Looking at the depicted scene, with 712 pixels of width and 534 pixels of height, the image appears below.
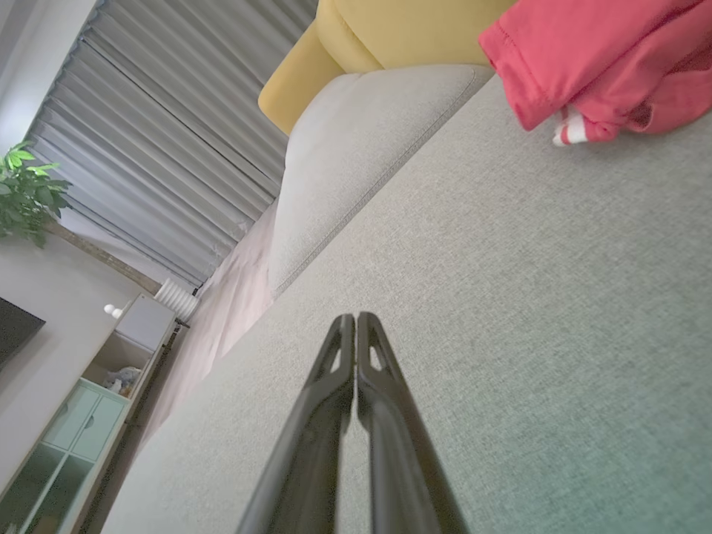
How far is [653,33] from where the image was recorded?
165 mm

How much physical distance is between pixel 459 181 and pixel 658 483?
0.732 ft

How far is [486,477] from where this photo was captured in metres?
0.140

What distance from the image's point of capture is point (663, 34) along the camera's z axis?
0.531 feet

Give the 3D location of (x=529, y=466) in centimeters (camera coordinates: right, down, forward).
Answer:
(6.6, 7.5, 13.2)

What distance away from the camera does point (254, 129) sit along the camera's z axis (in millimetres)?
3549

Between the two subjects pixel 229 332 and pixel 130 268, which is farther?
pixel 130 268

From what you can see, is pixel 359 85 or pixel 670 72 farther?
pixel 359 85

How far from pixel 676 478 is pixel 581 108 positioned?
16.7 centimetres

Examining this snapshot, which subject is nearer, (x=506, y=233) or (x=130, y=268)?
(x=506, y=233)

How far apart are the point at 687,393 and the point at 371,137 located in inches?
24.98

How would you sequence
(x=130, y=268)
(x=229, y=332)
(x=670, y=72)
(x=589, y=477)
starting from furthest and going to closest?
(x=130, y=268), (x=229, y=332), (x=670, y=72), (x=589, y=477)

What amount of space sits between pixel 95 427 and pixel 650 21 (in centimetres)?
262.7

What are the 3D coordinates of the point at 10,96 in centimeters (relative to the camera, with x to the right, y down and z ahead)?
(-293.3, -146.0, 306.6)

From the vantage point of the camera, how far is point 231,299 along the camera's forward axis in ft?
8.369

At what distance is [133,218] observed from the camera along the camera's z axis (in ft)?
12.211

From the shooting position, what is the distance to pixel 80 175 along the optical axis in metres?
3.484

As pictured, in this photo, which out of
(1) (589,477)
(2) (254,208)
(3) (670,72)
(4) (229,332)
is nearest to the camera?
(1) (589,477)

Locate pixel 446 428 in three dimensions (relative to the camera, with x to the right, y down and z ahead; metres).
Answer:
(0.042, 0.075, 0.164)

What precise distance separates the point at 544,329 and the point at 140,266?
13.074 ft

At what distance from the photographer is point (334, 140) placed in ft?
3.019

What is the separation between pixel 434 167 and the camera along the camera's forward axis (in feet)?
1.120

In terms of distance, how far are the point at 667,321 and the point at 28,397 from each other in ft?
9.799
